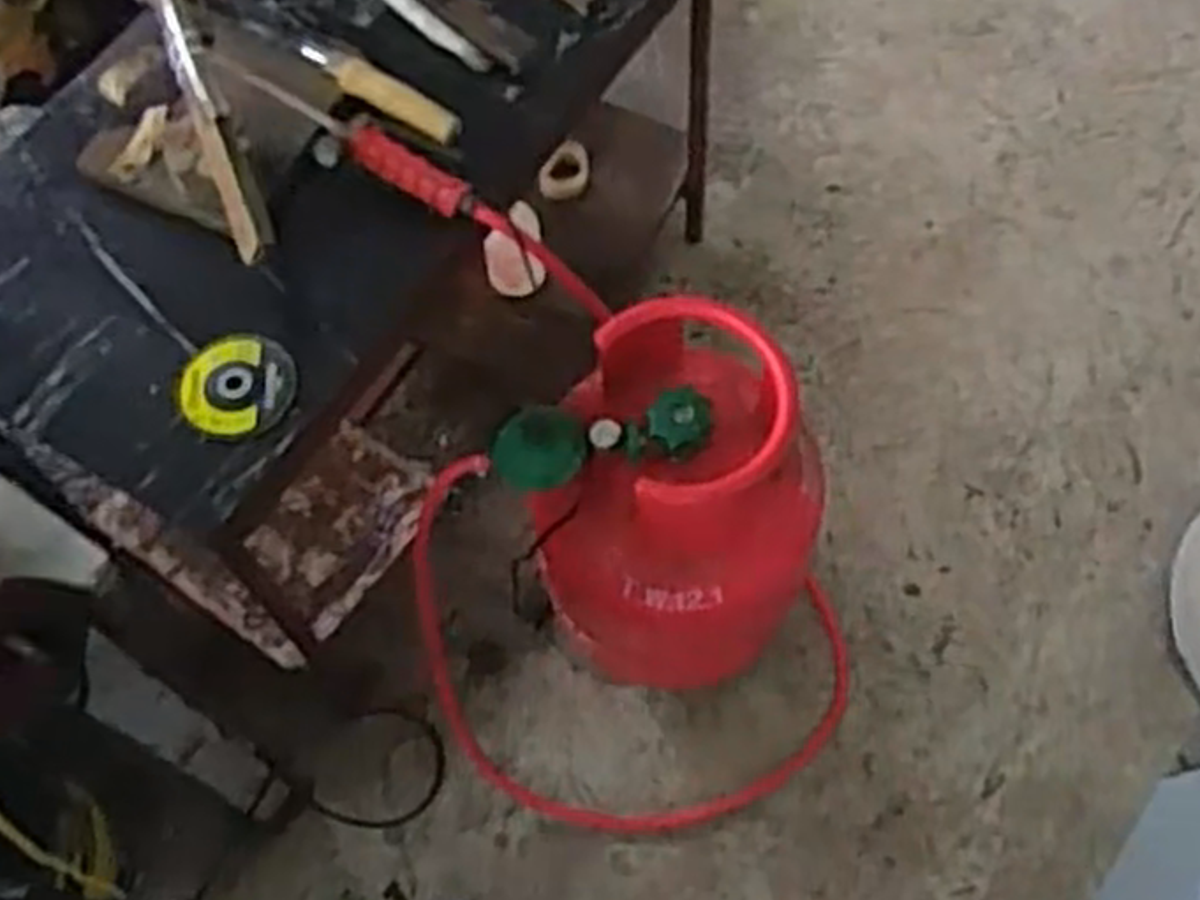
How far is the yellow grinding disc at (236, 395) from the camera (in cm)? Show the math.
Endpoints: (174, 389), (297, 389)
Actual span: about 10.3 cm
Span in the image = 297 - 174 = 123 px
Focal length: about 1320 px
Distance from the camera = focal length * actual span / span in the image = 1320 * 10.3 / 123 = 110.5 cm
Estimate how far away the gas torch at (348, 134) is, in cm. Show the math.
Endpoints: (246, 71), (472, 217)
Actual span: about 24.4 cm
Span in the image = sqrt((472 - 246)^2 + (217 - 71)^2) = 269 px
Distance from the camera = focal length * actual span / span in the image = 1320 * 24.4 / 269 = 119.7 cm
